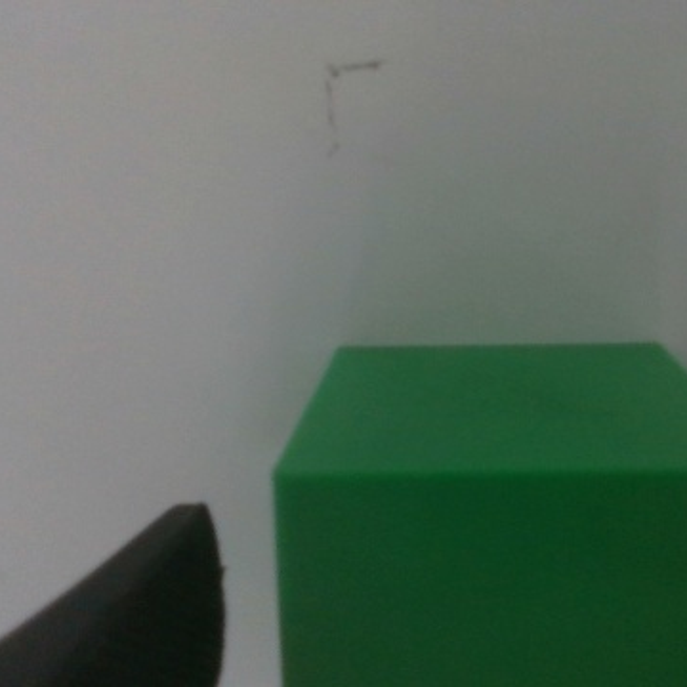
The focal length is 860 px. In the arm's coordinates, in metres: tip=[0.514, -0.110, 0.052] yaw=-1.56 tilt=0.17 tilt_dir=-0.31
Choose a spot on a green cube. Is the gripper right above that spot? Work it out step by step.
Green cube: pixel (523, 506)
Going straight down, the gripper lands at: (482, 568)
Error right in the picture ≈ 0.003 m
Error up in the picture ≈ 0.017 m
Picture right, in the arm's axes = (cos(yaw), sin(yaw)) = (cos(-1.56), sin(-1.56)) = (0.011, -1.000)
Picture up, in the arm's axes = (-sin(yaw), cos(yaw)) = (1.000, 0.011)
Move = error right * picture right + error up * picture up = 0.003 * (0.011, -1.000) + 0.017 * (1.000, 0.011) = (0.017, -0.003) m
New position = tip + move = (0.514, -0.110) + (0.017, -0.003) = (0.531, -0.113) m
Distance to move = sqrt(0.017^2 + (-0.003)^2) = 0.017 m
Lined up (within 0.02 m)? 0.017 < 0.02, so yes
